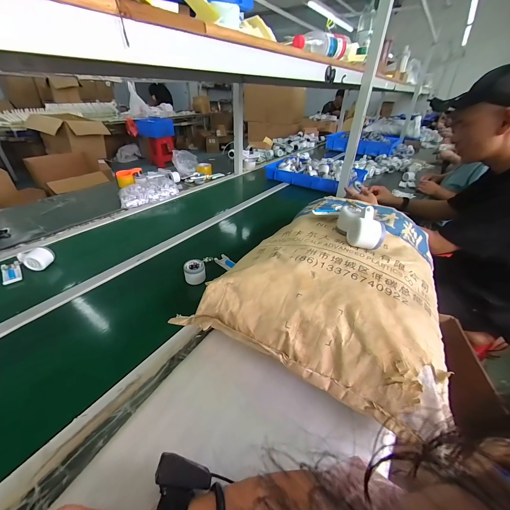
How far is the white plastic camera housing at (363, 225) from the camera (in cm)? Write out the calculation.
Edge pixels: (367, 206), (367, 249)
Actual size ≈ 8.9 cm
Apparent size = 249 − 206 = 43 px
Focal length ≈ 240 px
Depth = focal length × actual size ÷ apparent size = 240 × 8.9 ÷ 43 = 49.7 cm
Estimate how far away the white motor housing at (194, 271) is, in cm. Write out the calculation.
Edge pixels: (194, 259), (194, 285)
Actual size ≈ 7.6 cm
Apparent size = 285 − 259 = 26 px
Depth = focal length × actual size ÷ apparent size = 240 × 7.6 ÷ 26 = 70.2 cm
